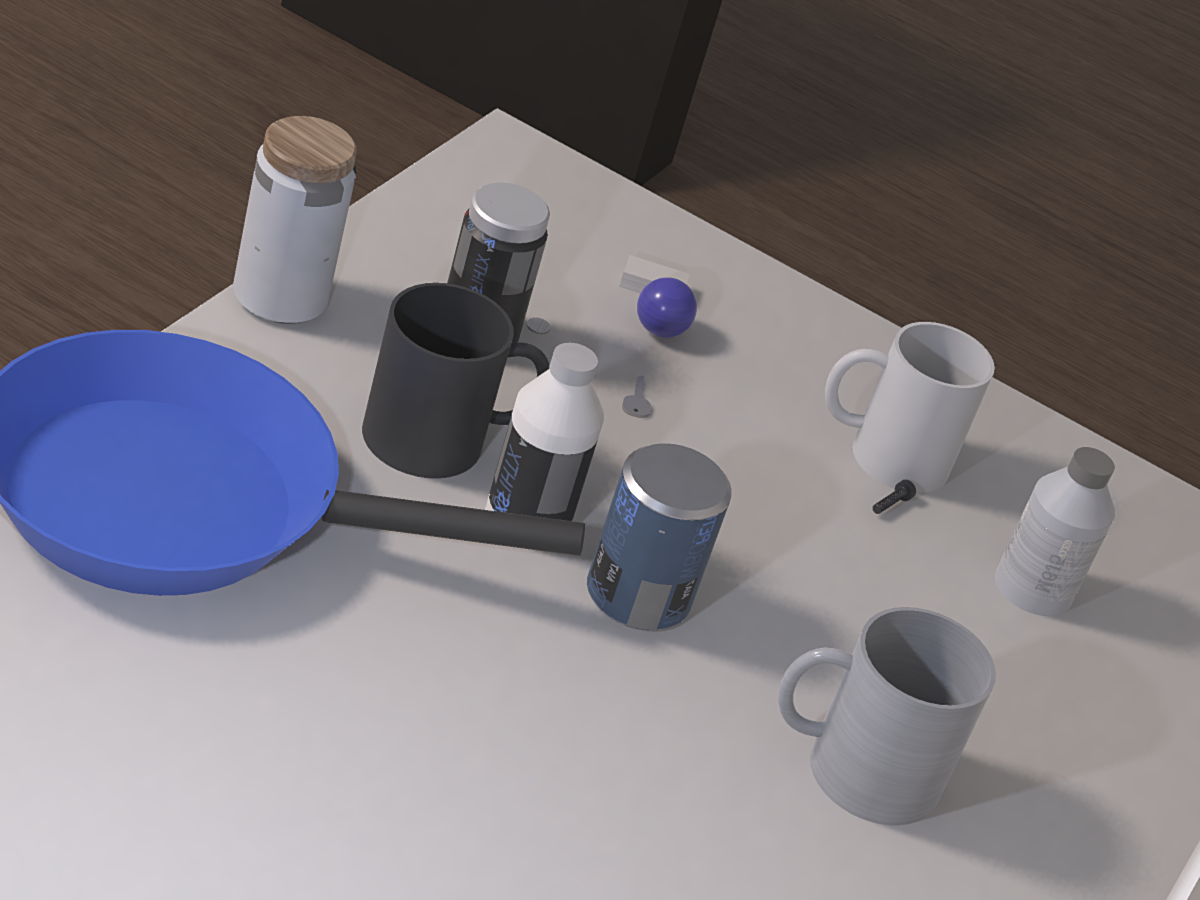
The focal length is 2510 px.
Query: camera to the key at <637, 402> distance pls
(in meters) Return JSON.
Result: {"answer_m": 1.88}
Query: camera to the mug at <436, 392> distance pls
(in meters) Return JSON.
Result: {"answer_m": 1.71}
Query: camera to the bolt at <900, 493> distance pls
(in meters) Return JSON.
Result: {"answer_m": 1.86}
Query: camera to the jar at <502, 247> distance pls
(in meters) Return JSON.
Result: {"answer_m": 1.81}
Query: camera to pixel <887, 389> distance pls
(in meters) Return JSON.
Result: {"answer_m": 1.85}
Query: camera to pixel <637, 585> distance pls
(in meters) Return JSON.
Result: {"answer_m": 1.66}
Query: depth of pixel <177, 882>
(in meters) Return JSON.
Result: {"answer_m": 1.43}
